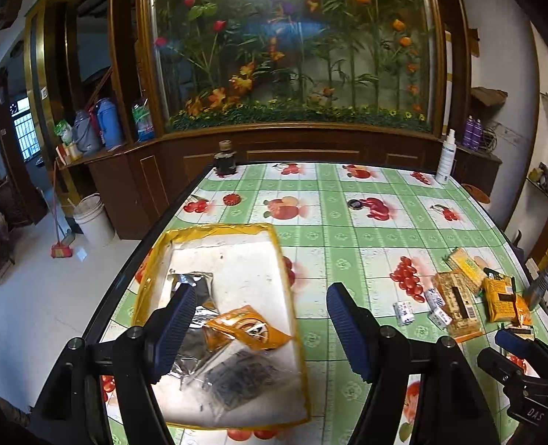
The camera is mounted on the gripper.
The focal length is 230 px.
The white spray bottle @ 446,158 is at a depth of 51.4 cm.
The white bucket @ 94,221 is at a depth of 138.3 cm.
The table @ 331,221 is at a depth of 43.1 cm.
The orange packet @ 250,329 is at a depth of 23.5 cm.
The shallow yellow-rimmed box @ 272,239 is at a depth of 35.2 cm.
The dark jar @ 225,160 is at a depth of 60.5 cm.
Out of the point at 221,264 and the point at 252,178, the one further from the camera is the point at 252,178.
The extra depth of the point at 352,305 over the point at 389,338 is 2.3 cm.
